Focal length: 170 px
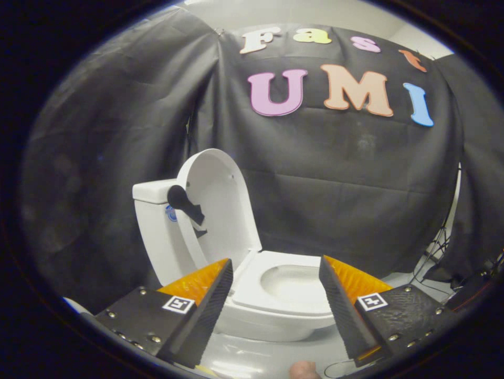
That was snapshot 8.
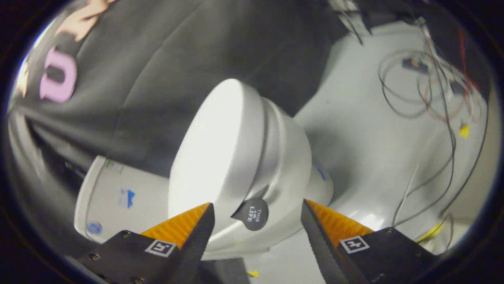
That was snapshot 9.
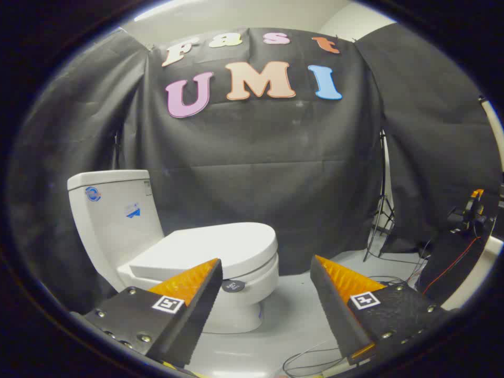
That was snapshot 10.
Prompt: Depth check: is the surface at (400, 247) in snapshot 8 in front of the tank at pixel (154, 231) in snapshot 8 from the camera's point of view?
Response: nope

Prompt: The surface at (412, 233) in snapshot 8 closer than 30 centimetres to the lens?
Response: nope

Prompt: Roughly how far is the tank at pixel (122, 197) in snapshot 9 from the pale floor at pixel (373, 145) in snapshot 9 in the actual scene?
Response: 79.5 centimetres

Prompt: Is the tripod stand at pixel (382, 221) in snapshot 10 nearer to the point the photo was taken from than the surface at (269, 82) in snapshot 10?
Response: nope

